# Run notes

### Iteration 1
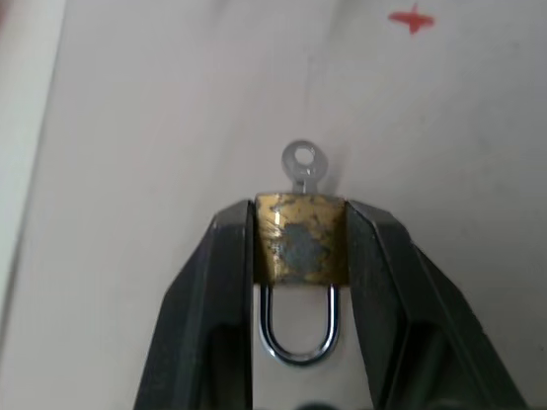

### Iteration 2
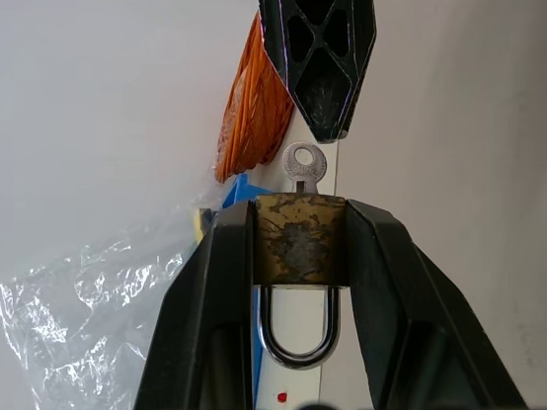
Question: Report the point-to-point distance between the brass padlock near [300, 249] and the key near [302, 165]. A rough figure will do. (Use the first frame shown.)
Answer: 3 cm

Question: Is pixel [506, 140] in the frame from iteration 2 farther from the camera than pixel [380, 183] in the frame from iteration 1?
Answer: yes

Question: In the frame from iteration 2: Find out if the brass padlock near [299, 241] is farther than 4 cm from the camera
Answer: yes

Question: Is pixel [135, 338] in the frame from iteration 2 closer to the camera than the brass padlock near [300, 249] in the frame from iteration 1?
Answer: no

